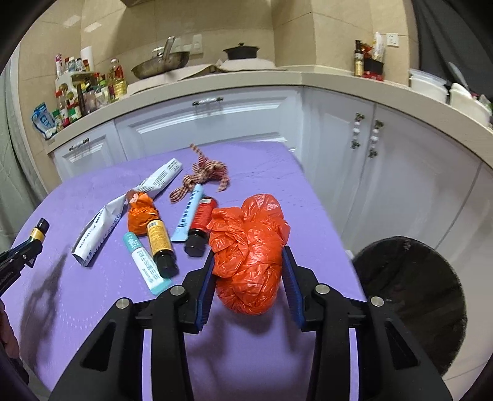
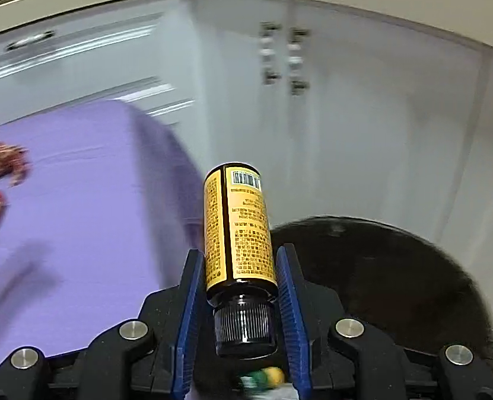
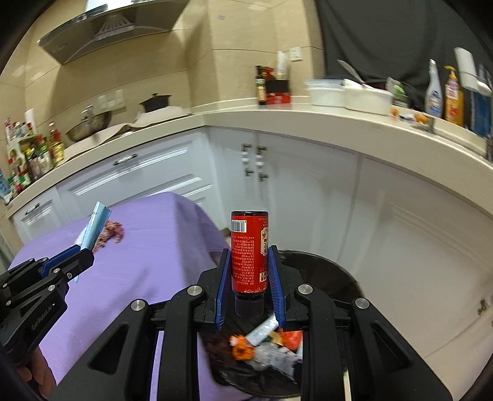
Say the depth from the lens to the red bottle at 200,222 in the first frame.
About 19.2 cm.
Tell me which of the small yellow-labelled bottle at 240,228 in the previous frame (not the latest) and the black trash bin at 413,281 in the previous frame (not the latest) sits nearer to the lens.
The small yellow-labelled bottle.
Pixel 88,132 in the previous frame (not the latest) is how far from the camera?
About 40.9 cm.
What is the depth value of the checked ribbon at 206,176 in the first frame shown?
About 28.2 cm.
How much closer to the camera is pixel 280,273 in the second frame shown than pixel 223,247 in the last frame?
57.9 cm.
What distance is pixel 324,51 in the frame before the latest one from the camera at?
About 51.9 cm.
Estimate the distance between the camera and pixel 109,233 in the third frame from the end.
About 21.7 cm.
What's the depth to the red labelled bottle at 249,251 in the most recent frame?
About 10.6 cm.
